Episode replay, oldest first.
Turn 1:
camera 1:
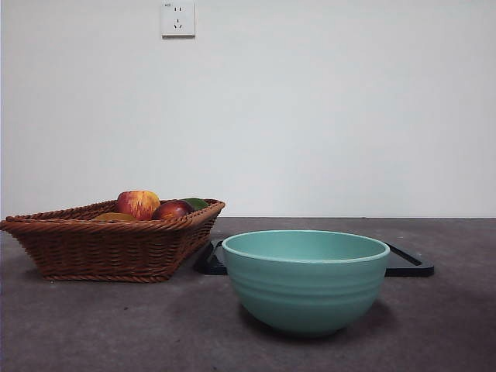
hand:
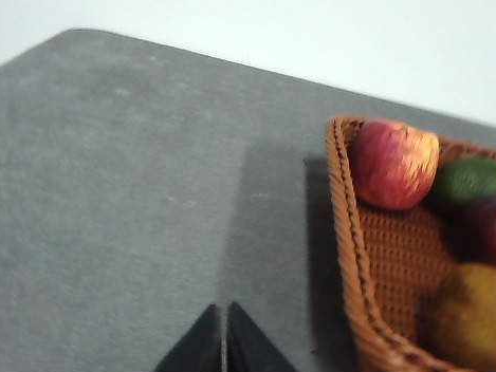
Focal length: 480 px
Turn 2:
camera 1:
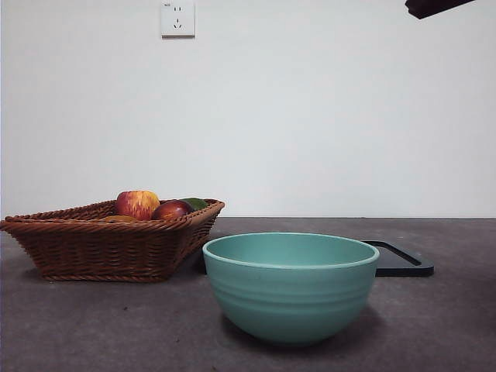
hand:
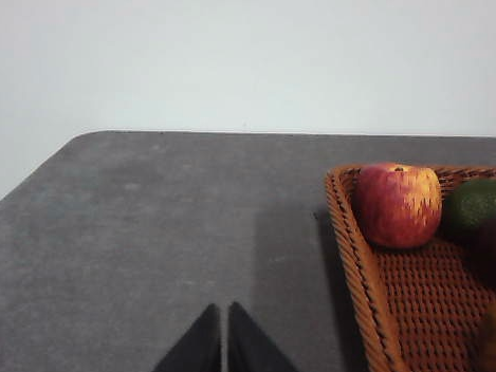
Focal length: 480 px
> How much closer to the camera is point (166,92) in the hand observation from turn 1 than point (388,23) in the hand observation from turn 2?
12.4 cm.
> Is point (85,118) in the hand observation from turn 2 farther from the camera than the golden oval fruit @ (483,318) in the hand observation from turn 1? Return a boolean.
True
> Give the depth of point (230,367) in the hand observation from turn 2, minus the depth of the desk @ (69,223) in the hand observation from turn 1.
-20.7 cm.
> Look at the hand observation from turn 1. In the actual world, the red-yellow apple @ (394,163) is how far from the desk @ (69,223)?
About 24.4 cm.
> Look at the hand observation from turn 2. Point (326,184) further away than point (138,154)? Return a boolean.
False
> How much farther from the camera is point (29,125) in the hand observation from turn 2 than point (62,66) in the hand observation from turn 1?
18.5 cm.
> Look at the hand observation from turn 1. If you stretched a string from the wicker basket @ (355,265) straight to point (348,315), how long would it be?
About 3.6 cm.
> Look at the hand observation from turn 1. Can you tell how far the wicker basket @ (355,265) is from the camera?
About 25.4 cm.
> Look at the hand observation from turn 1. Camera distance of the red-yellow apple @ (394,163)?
About 37.8 cm.
